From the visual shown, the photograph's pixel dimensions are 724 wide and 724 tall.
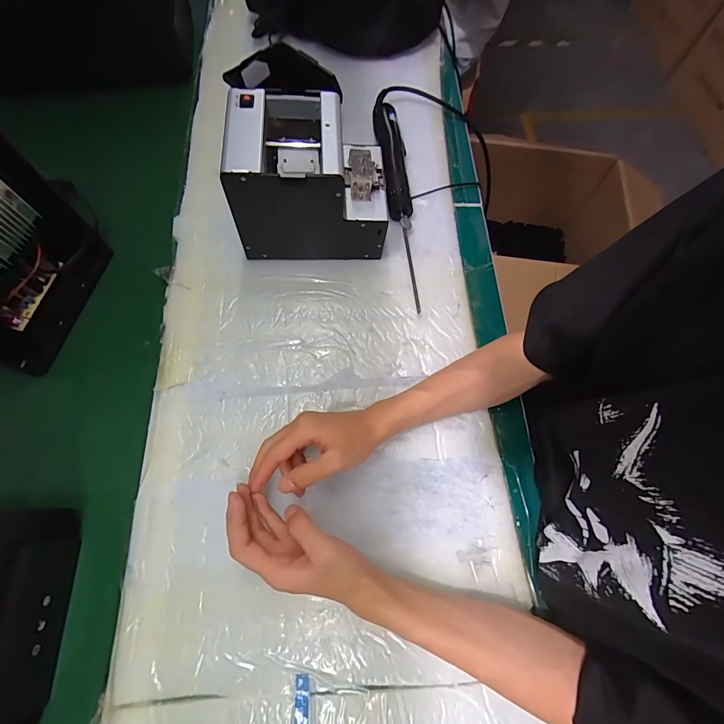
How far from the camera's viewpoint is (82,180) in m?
0.726

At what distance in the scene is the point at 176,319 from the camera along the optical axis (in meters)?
0.452

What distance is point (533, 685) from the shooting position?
30.2 centimetres

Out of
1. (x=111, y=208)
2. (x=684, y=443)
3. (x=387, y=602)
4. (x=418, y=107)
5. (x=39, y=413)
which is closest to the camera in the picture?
(x=684, y=443)

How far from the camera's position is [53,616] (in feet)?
1.110

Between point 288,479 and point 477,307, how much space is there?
328 mm

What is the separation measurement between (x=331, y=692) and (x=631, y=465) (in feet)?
1.055

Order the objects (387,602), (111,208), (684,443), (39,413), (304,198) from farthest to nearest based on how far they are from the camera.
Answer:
(111,208), (39,413), (304,198), (387,602), (684,443)

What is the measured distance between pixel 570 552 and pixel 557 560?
0.013 m

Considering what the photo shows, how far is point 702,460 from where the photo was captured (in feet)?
0.753

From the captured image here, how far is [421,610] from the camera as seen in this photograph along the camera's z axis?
0.318 meters

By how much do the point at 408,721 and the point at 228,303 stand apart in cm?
46.7

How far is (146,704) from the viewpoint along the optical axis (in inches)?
12.65

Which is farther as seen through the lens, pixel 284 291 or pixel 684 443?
pixel 284 291

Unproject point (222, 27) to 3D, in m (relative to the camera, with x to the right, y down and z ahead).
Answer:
(-0.256, -0.613, 0.677)

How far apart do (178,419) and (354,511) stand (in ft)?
0.717

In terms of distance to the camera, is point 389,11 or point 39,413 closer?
point 39,413

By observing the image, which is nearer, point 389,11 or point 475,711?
point 475,711

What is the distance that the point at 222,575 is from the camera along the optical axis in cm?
36.3

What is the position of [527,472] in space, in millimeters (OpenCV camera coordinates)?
(192, 129, 428)

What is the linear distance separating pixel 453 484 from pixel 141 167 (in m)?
0.833

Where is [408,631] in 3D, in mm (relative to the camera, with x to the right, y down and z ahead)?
(40, 228, 312)

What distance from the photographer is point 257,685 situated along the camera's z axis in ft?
1.086
